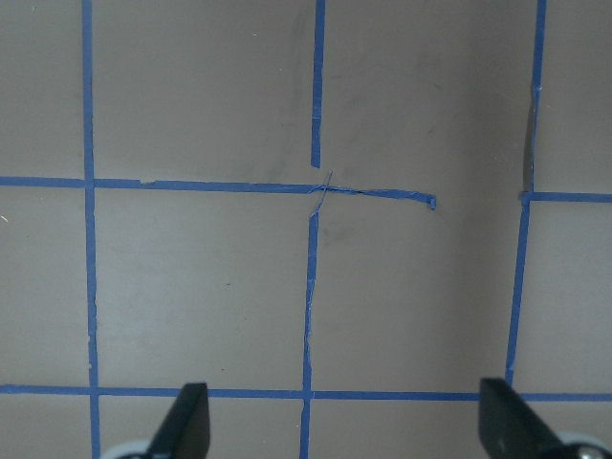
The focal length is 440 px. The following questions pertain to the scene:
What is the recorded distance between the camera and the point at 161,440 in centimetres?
11.2

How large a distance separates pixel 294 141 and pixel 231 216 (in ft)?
0.351

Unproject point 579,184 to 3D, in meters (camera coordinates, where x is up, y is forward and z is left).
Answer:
(0.053, 0.495, -0.305)

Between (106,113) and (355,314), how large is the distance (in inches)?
13.74

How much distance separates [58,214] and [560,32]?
57.7cm

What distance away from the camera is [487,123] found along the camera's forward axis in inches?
19.06

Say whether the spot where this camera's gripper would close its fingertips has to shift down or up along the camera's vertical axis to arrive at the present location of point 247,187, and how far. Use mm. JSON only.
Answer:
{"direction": "up", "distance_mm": 105}

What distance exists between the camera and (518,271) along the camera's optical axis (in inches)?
19.92

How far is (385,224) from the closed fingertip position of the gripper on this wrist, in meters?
0.349

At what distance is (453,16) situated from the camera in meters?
0.469

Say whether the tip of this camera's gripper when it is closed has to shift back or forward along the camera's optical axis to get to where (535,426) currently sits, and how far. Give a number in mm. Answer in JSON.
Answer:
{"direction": "back", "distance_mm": 47}

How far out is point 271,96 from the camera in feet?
1.557

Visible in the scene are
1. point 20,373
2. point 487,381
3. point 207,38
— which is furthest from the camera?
point 20,373

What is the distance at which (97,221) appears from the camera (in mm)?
485

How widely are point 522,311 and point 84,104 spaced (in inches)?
21.15

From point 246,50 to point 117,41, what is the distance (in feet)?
0.442

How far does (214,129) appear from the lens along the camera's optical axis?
47.7 centimetres

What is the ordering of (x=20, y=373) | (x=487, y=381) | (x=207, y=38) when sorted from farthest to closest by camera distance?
(x=20, y=373), (x=207, y=38), (x=487, y=381)

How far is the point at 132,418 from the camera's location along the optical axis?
51.5 cm

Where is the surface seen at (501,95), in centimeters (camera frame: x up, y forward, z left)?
(14.8, 48.1, -21.1)

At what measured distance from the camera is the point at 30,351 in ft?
1.645

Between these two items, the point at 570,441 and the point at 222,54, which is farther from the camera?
the point at 570,441

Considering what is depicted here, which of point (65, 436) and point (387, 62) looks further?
point (65, 436)

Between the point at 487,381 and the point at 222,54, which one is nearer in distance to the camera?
the point at 487,381

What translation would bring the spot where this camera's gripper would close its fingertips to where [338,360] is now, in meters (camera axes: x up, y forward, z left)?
(-0.093, 0.353, -0.024)

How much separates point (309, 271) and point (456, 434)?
26.7cm

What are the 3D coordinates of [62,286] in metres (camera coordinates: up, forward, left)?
(-0.062, 0.493, 0.272)
